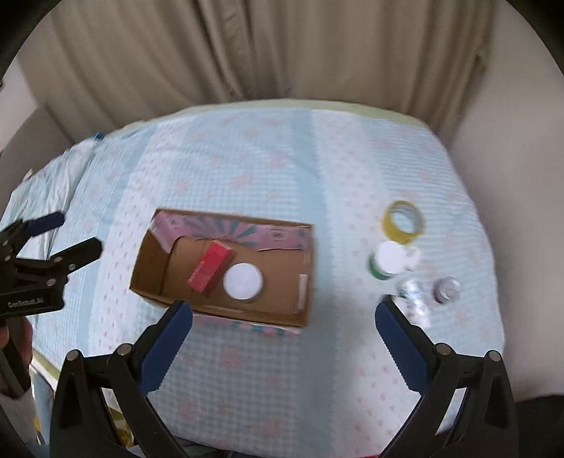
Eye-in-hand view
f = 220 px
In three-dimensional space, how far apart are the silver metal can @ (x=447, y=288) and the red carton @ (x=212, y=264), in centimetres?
Estimated: 46.4 centimetres.

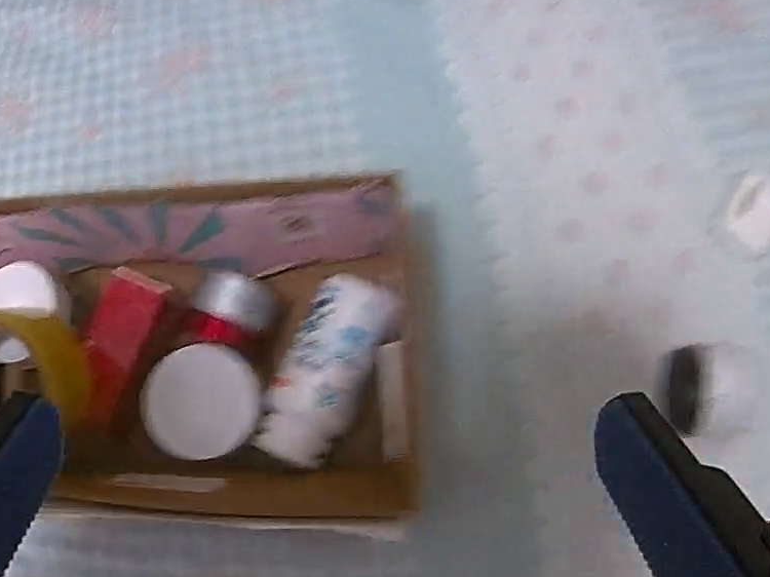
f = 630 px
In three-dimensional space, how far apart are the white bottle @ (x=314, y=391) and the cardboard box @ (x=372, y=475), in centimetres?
Estimated: 5.4 centimetres.

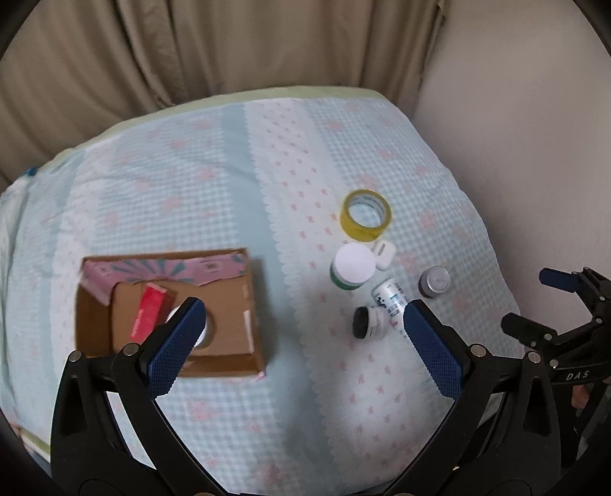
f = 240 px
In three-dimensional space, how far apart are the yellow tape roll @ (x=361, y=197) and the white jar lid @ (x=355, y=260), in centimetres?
Estimated: 14.8 centimetres.

